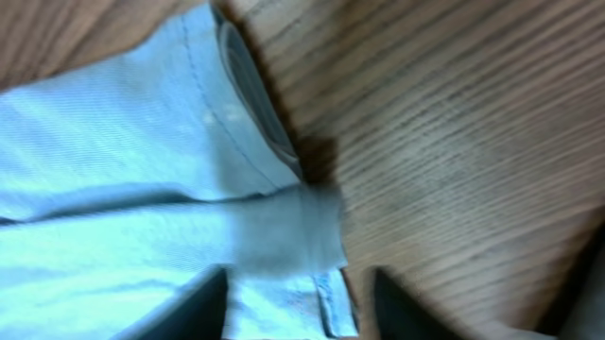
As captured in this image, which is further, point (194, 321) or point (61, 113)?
point (61, 113)

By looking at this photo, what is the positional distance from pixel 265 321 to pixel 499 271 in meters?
0.12

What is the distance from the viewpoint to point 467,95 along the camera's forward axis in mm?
102

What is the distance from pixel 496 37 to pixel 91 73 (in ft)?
0.44

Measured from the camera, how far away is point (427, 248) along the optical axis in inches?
5.64

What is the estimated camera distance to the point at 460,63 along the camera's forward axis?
0.10 meters

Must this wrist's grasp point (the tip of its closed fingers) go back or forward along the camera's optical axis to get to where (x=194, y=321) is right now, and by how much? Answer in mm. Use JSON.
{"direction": "back", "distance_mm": 35}

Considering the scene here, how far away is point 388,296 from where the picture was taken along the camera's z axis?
0.07m

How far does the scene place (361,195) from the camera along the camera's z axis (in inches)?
5.06

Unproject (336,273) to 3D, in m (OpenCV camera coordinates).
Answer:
(0.018, 0.053, 0.154)

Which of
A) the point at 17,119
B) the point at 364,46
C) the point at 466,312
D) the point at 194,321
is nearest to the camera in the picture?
the point at 194,321

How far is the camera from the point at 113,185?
133 millimetres

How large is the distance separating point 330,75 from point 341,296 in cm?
11.6

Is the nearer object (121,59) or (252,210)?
(121,59)

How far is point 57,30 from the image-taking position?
101mm

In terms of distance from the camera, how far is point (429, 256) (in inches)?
5.75

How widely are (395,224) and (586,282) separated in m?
0.09

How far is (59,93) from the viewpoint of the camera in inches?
4.32

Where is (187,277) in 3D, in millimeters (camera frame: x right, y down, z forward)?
(-60, 58, 163)

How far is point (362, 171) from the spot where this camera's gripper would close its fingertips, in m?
0.05

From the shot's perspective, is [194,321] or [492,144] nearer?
[194,321]

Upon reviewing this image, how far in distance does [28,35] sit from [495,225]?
7.55 inches

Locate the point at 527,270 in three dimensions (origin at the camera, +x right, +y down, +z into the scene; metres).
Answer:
(0.109, 0.049, 0.146)

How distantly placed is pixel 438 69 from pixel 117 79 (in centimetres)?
10.8

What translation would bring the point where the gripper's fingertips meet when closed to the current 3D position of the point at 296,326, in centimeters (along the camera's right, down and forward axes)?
(-0.2, 5.3, 7.6)

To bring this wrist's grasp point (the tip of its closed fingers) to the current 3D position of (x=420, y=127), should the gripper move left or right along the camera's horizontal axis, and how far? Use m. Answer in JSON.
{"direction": "right", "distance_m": 0.043}

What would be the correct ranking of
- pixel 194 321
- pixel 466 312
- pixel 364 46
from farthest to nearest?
pixel 466 312 → pixel 364 46 → pixel 194 321
